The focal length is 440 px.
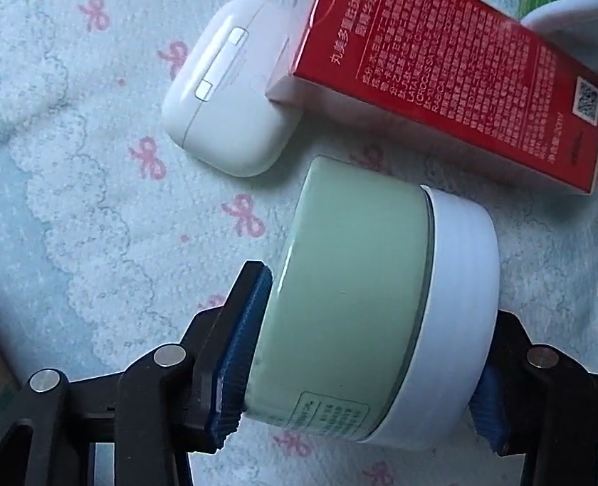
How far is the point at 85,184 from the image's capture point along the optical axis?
149 mm

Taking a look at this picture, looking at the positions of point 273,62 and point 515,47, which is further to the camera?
point 273,62

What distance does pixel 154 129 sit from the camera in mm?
146

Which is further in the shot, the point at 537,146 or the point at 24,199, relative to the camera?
the point at 24,199

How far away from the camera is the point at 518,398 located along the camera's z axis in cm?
6.8

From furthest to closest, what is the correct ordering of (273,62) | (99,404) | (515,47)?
(273,62)
(515,47)
(99,404)

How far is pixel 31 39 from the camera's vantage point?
137 mm

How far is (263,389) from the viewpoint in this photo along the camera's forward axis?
0.08m

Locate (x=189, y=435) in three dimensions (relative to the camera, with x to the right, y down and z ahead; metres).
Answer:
(-0.020, 0.035, 0.071)

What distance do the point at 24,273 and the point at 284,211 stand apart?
111 millimetres

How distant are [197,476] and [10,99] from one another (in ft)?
0.56

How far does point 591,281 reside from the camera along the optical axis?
0.510 feet

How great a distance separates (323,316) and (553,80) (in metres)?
0.10

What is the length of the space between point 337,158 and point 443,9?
2.57 inches

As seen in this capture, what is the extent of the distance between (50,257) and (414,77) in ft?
0.48

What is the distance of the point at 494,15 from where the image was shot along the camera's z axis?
99mm

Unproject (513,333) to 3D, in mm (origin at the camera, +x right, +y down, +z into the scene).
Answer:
(44, 20, 82)

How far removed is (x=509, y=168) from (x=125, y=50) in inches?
5.45

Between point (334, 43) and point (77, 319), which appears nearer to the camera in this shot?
point (334, 43)

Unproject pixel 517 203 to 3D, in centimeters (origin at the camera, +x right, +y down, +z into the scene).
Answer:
(8.2, -1.3, 15.1)

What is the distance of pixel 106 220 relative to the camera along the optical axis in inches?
5.95

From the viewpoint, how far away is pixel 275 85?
0.378ft

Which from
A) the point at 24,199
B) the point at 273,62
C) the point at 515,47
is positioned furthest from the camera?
the point at 24,199
